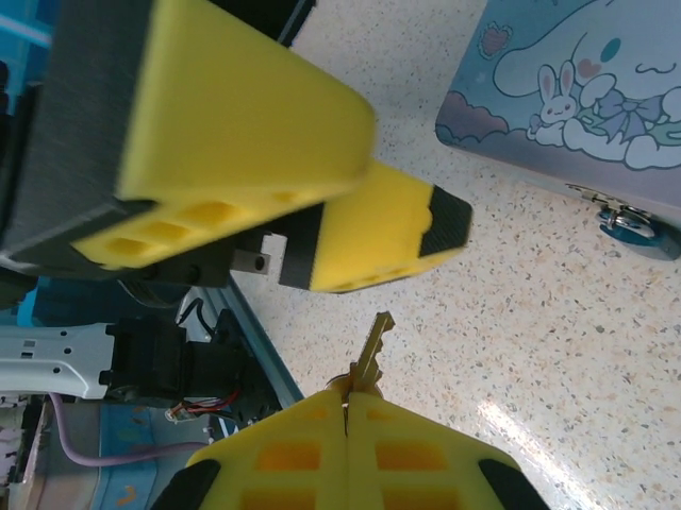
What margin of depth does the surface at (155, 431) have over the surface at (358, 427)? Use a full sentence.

The surface at (155, 431) is more remote from the camera than the surface at (358, 427) by 61.9 cm.

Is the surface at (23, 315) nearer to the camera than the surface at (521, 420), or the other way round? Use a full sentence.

Of the surface at (521, 420) and the surface at (23, 315), the one in front from the camera's view is the surface at (521, 420).

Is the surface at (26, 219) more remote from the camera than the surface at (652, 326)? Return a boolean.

False

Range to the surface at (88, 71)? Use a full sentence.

From the viewpoint of this photo, the surface at (88, 71) is 6.8 cm away.

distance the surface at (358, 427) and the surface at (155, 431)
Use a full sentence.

The 3D distance between the surface at (358, 427) and the surface at (155, 431) comes to 74.2 cm.

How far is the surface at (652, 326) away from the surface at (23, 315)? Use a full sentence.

distance from the surface at (652, 326) to the surface at (23, 315) is roughly 78.9 cm

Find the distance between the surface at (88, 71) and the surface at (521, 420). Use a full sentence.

From the surface at (88, 71) to the surface at (521, 420) it is 23.6 cm.

